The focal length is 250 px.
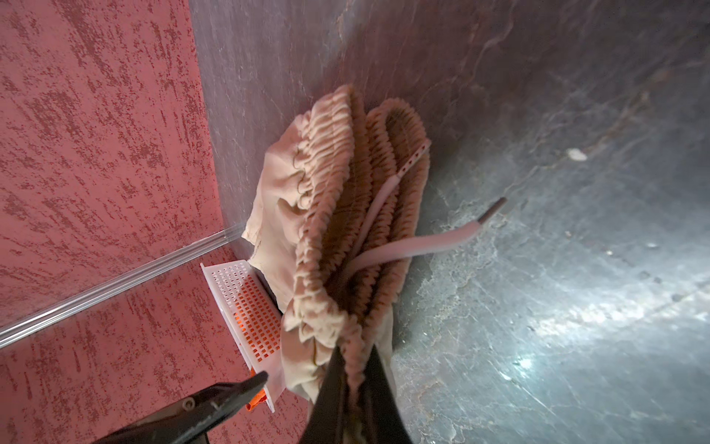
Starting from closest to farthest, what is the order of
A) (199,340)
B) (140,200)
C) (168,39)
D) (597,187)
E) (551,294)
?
(597,187)
(551,294)
(168,39)
(140,200)
(199,340)

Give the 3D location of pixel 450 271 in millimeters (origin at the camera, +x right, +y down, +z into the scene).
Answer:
(67, 34, 167)

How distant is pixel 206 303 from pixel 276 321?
0.362m

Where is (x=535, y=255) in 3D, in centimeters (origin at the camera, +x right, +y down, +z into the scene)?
(9.1, 1.8, 12.3)

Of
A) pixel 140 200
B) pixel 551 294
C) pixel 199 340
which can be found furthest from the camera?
pixel 199 340

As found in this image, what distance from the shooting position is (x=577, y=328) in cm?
12.0

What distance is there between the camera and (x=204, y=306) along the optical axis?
803 mm

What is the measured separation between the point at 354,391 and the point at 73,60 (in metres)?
0.514

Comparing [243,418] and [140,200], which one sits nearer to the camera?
[140,200]

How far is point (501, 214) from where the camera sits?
0.420 feet

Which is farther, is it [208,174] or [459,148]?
[208,174]

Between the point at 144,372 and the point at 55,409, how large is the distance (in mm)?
173

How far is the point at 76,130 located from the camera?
39.2cm

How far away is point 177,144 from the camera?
0.525m

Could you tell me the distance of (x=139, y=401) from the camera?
0.653 metres

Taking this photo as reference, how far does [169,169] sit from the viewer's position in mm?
562

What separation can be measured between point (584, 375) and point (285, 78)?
28.4 cm

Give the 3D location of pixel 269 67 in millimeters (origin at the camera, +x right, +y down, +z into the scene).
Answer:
(-79, -136, 243)

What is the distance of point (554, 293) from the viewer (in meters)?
0.123

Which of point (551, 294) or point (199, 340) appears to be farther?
point (199, 340)

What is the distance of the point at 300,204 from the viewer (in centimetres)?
13.0

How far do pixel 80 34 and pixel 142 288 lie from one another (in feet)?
2.263

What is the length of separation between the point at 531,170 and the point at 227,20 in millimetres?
322
